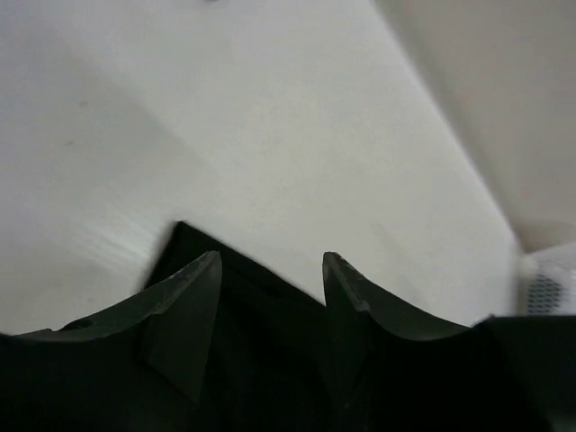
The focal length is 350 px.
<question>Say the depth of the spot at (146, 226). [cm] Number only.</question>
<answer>21.4</answer>
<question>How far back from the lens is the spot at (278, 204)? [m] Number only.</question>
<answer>0.286</answer>
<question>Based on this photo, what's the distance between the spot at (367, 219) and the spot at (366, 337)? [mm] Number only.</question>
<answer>297</answer>
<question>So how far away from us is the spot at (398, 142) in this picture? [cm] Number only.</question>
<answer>42.3</answer>
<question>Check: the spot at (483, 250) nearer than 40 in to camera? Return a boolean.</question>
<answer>True</answer>
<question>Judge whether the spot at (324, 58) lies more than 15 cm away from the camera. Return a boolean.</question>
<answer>True</answer>
